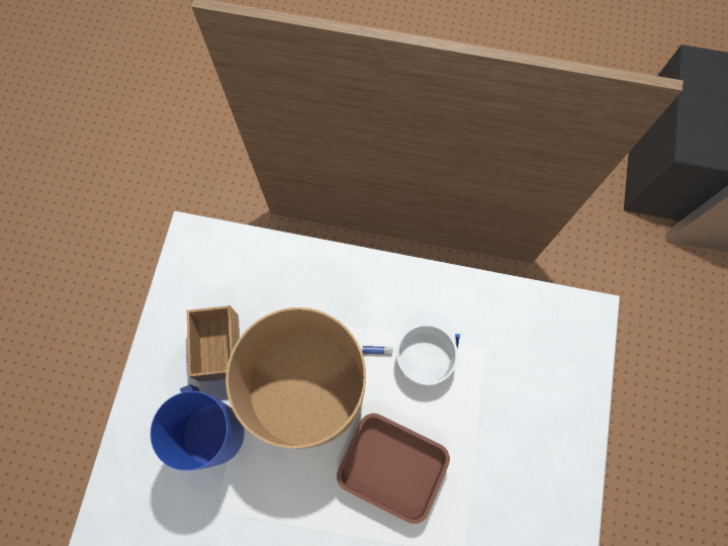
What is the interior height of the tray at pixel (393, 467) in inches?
About 1.3 inches
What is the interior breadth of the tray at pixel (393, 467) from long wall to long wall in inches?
About 4.7 inches
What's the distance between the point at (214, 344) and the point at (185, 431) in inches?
About 6.1 inches
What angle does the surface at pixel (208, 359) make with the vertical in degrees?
About 90 deg
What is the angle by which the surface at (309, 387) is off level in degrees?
About 0 deg
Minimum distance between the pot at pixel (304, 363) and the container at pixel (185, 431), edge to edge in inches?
About 0.6 inches
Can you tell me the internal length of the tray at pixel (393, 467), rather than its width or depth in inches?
About 5.8 inches
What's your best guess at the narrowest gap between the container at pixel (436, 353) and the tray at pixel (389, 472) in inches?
About 2.9 inches
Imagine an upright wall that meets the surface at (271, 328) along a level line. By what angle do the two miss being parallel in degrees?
About 1 deg
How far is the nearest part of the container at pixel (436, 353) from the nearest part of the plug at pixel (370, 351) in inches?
About 0.3 inches
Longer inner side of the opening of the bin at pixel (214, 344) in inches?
About 4.1 inches
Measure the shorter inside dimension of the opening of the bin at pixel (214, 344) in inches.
About 2.6 inches
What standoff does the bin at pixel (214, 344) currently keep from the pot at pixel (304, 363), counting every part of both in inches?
About 0.5 inches
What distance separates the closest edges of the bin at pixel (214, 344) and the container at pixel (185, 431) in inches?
About 1.4 inches
